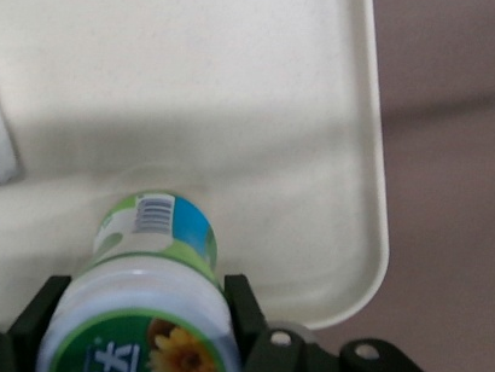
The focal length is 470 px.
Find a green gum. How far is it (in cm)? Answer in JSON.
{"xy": [141, 298], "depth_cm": 11.6}
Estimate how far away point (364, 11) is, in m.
0.182
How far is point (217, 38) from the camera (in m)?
0.187
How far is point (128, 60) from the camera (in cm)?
19.0
